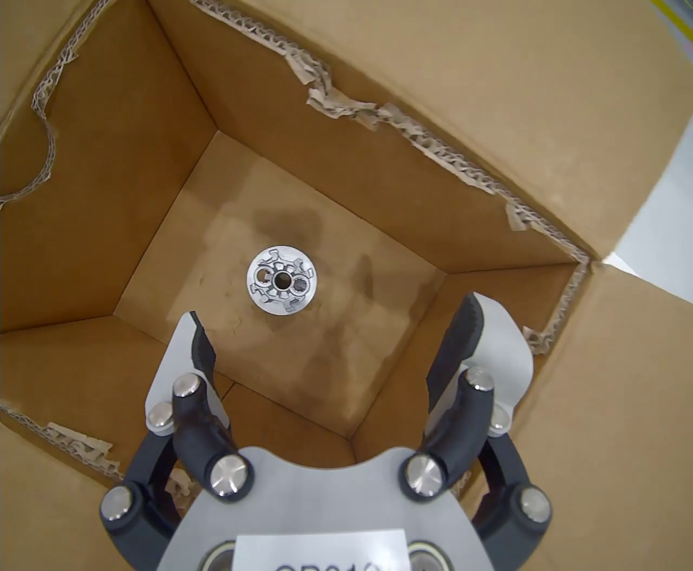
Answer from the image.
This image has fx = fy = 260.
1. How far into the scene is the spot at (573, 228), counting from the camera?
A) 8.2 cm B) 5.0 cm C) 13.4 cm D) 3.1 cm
C
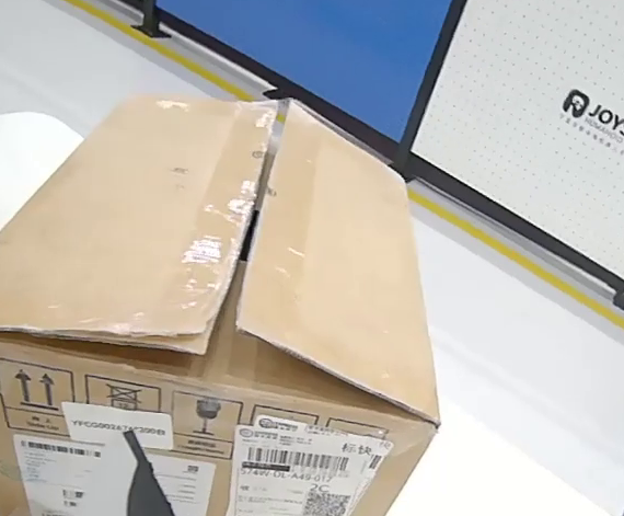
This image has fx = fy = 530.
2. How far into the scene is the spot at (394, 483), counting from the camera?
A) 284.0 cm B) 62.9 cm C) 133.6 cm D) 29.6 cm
D
